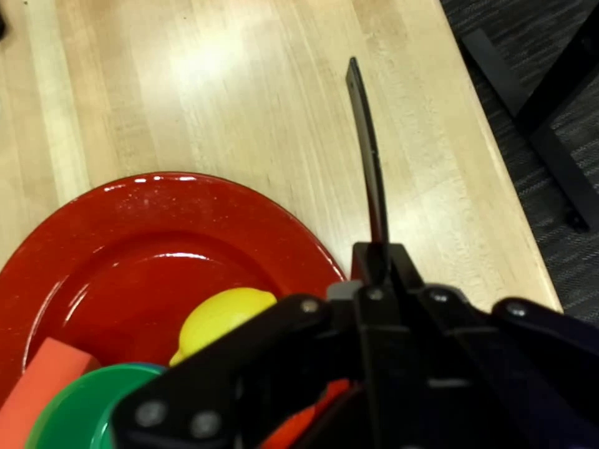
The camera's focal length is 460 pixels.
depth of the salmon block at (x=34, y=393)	26 cm
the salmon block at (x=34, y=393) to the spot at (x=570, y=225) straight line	136 cm
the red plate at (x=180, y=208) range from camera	30 cm
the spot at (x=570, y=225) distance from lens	127 cm
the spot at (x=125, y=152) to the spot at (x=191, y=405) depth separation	24 cm
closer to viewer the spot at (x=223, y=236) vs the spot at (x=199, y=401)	the spot at (x=199, y=401)
